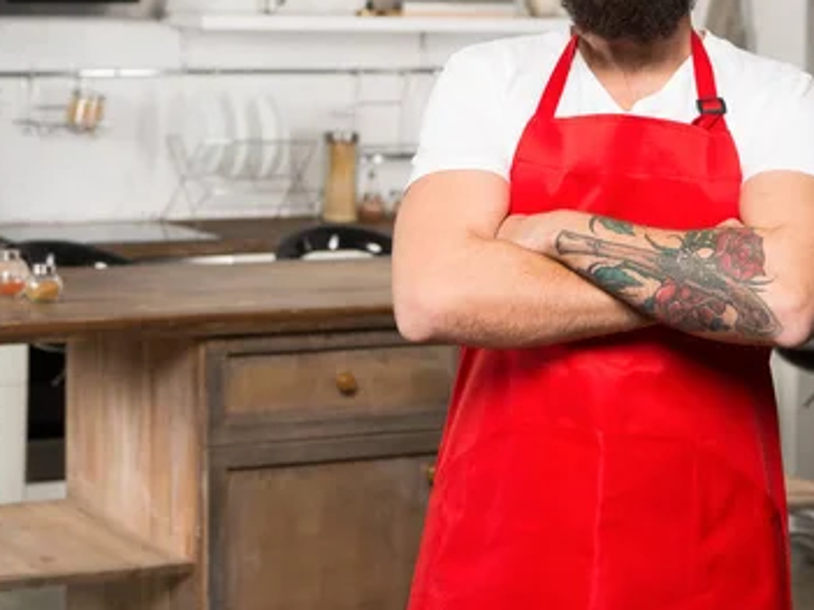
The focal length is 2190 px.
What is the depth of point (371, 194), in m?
7.055
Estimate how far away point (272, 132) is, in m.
6.930
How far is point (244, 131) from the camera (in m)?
6.895
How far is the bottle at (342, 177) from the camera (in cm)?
699.2
